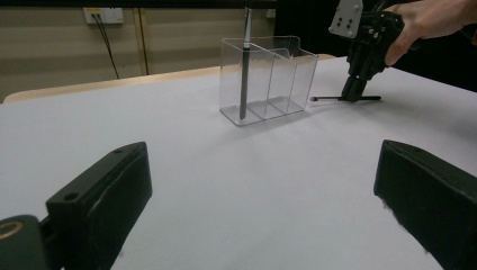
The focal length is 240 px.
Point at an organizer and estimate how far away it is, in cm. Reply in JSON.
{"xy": [282, 64], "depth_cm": 30.8}
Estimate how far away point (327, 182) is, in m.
0.252
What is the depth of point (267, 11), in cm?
177.0
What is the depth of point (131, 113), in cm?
33.9
